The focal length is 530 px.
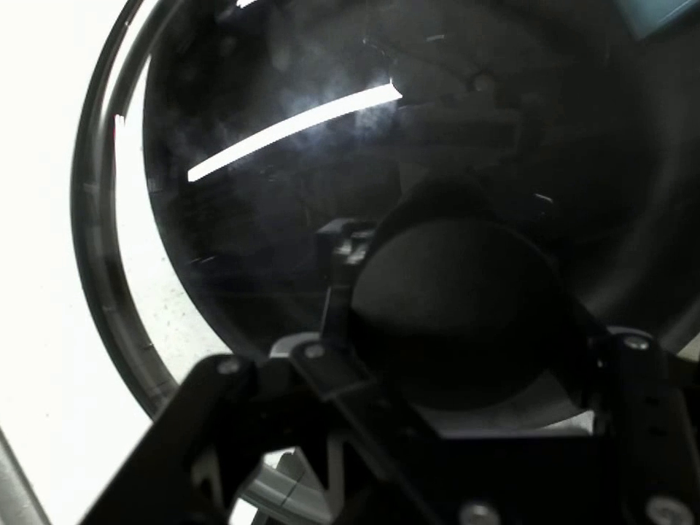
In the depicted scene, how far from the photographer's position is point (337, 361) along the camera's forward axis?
11.5 cm

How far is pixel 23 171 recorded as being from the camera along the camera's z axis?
307 millimetres

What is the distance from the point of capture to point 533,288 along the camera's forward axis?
5.58 inches

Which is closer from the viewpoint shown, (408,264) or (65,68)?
(408,264)

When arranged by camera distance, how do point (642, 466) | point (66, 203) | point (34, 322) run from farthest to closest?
1. point (34, 322)
2. point (66, 203)
3. point (642, 466)

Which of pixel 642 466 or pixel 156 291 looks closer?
pixel 642 466

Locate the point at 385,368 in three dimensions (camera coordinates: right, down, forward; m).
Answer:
(0.010, 0.029, 0.147)

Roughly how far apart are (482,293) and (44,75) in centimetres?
27.3

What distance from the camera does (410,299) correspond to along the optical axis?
14.4 cm

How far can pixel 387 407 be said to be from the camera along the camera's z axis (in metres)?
0.093

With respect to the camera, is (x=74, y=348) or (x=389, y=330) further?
(x=74, y=348)

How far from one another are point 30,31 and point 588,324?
1.003 feet

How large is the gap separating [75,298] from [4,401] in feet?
0.325

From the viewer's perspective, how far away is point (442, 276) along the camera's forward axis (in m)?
0.143

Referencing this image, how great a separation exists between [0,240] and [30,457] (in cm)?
16.0

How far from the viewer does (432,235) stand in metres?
0.143

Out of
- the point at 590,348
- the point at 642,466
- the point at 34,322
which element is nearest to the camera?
the point at 642,466

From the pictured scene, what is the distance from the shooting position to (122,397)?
0.356m

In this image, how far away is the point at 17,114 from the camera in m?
0.296

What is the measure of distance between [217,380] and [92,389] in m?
0.289

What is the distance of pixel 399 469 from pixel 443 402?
0.072 metres

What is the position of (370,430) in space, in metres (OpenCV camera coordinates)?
(0.003, 0.027, 0.087)

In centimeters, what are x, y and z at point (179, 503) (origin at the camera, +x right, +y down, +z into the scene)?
(-2.6, 3.6, 8.0)
